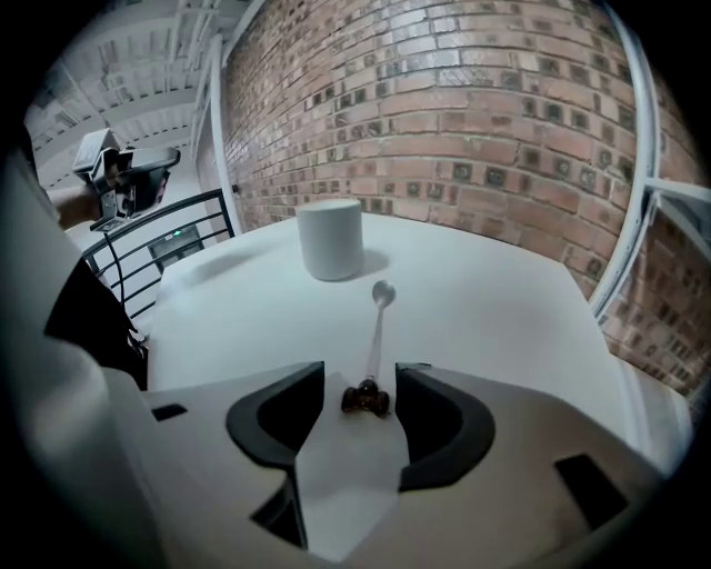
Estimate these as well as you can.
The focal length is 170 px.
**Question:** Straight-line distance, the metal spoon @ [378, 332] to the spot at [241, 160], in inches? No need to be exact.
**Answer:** 72 inches.

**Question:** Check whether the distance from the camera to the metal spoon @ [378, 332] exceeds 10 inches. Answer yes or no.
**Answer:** No.

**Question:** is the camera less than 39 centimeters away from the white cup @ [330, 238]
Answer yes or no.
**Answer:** Yes.

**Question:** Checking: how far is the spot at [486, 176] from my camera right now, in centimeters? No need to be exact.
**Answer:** 30 centimeters.

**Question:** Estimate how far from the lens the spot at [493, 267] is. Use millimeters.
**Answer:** 244 millimeters.

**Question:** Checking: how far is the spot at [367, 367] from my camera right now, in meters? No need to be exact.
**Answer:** 0.13 meters.

